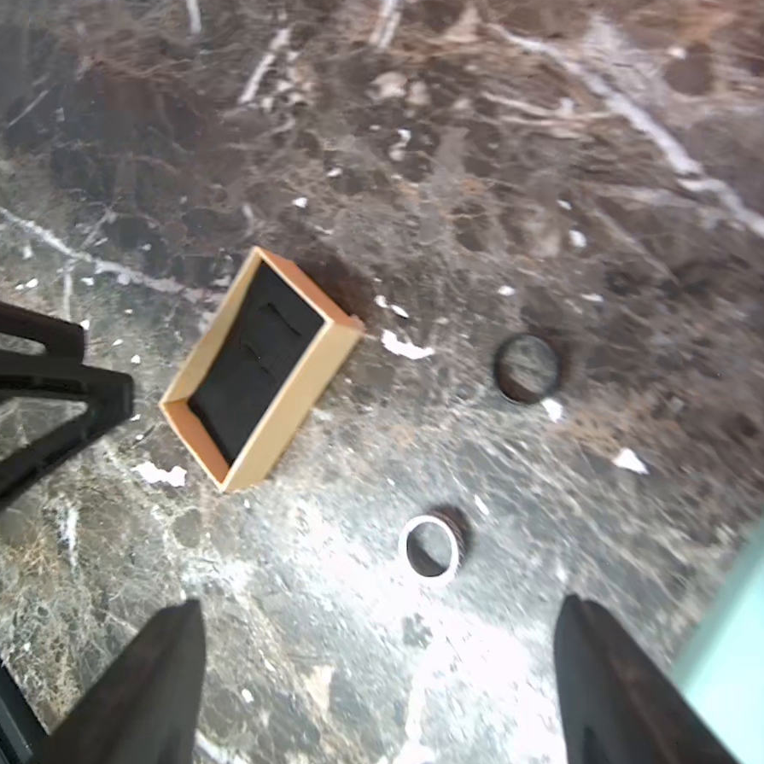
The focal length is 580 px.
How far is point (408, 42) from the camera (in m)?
0.239
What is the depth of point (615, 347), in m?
0.188
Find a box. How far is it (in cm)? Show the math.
Position in the image: (283, 335)
Edges: (196, 457), (313, 283)
Span in the image = sqrt((313 - 196)^2 + (457 - 283)^2) = 210 px
True span: about 8.2 cm
Distance = focal length * true span / span in the image = 580 * 8.2 / 210 = 22.6 cm
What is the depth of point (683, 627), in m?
0.171
